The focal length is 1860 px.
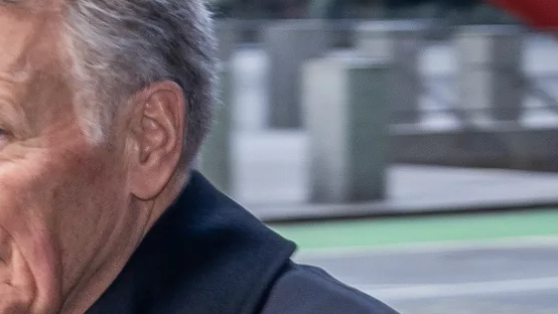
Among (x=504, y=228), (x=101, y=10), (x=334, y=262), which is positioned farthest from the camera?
(x=504, y=228)

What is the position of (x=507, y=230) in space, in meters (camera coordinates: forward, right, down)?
(16.27, 1.99, 0.65)

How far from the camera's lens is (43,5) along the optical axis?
83.7 inches

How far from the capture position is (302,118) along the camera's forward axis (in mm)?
24535

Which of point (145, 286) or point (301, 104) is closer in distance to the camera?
point (145, 286)

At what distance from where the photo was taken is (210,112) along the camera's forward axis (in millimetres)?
2373

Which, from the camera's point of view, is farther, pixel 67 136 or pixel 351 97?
pixel 351 97

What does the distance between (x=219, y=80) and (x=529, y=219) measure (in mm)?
14946

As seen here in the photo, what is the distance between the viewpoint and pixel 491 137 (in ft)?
69.2

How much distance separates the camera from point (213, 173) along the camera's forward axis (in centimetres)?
1634

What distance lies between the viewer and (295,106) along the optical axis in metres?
24.6

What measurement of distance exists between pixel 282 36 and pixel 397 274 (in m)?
11.5

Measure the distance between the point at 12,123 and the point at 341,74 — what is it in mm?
14904

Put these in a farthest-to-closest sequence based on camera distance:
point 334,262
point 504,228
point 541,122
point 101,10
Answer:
point 541,122 > point 504,228 > point 334,262 > point 101,10

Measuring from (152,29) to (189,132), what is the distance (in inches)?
7.2

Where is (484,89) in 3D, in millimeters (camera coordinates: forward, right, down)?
(21013, 2321, -766)

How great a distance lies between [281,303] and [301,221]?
1416 centimetres

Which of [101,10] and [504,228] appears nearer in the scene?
[101,10]

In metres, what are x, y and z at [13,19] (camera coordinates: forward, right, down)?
(2.13, -0.30, -0.16)

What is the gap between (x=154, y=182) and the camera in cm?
227

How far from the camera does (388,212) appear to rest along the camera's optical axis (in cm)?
1673

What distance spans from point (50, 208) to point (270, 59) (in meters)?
22.4

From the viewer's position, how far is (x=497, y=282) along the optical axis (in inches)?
501
